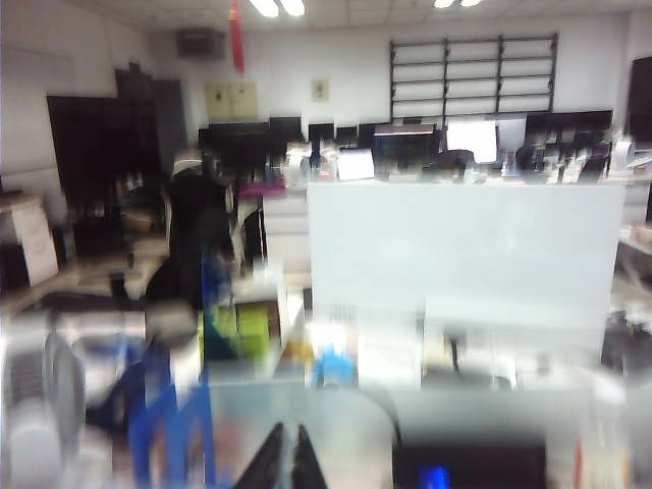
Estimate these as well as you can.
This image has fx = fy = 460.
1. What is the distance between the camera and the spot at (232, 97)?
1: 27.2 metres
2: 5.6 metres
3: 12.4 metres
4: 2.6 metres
2
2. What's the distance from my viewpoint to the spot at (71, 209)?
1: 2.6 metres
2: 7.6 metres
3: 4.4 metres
3
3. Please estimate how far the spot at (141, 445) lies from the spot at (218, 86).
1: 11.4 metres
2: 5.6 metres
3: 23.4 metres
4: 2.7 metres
2
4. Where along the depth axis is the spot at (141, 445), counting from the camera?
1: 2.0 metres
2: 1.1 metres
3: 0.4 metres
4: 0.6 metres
4
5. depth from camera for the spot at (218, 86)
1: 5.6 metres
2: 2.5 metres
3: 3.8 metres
1
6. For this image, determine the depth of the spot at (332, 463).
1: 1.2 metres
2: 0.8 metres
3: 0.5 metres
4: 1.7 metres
2
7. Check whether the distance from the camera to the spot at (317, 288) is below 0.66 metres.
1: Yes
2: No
2
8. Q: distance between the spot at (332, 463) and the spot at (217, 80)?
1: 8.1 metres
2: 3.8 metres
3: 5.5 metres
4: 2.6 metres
3
